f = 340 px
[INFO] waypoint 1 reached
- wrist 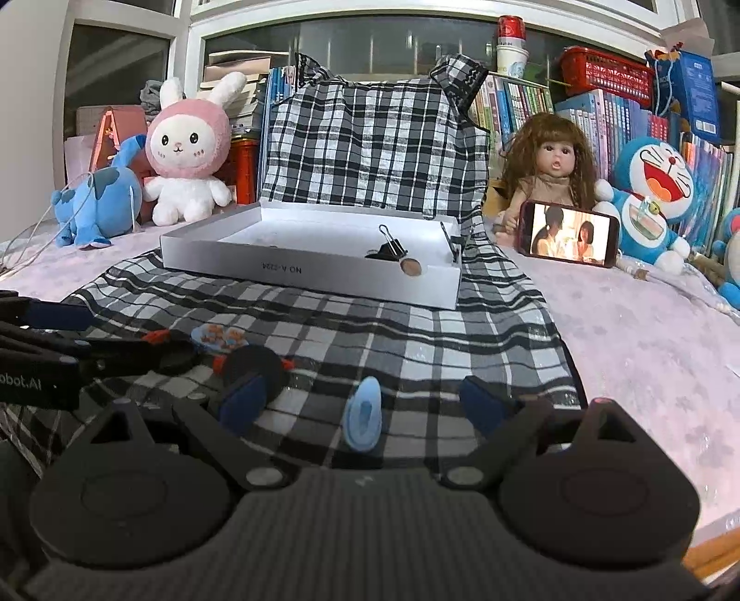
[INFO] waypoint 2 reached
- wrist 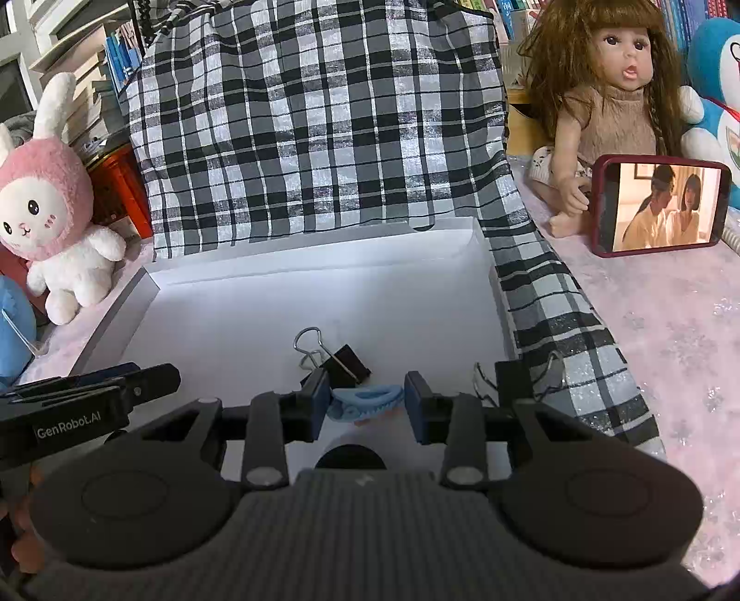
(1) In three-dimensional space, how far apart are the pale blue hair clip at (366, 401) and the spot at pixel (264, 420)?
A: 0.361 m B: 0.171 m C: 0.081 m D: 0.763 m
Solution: C
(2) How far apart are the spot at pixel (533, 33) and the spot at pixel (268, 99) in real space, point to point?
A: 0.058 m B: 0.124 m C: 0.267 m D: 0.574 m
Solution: C
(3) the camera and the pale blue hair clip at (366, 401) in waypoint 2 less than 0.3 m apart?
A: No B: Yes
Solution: B
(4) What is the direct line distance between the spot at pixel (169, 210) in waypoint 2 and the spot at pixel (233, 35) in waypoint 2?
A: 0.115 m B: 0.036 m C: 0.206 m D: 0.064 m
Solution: C
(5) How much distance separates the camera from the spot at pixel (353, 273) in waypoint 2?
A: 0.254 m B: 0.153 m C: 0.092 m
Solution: A
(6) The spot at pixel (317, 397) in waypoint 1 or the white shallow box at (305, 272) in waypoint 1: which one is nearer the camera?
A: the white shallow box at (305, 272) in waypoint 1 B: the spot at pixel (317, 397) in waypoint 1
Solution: B
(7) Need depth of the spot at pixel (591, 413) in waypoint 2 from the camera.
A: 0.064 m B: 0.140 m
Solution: B
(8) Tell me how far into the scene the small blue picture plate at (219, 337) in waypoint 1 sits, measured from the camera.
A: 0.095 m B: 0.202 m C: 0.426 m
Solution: B
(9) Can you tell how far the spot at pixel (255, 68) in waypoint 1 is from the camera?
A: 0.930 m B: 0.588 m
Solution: B
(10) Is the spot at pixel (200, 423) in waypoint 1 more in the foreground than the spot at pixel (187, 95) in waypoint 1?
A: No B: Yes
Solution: B
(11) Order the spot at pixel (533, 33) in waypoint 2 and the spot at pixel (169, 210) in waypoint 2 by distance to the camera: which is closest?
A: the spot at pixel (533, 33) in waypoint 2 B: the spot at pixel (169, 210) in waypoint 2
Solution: A
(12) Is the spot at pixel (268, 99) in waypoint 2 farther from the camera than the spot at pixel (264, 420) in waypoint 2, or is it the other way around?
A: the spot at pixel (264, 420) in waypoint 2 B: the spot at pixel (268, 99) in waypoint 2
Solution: B
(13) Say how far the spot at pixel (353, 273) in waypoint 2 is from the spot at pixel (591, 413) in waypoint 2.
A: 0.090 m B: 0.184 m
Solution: B
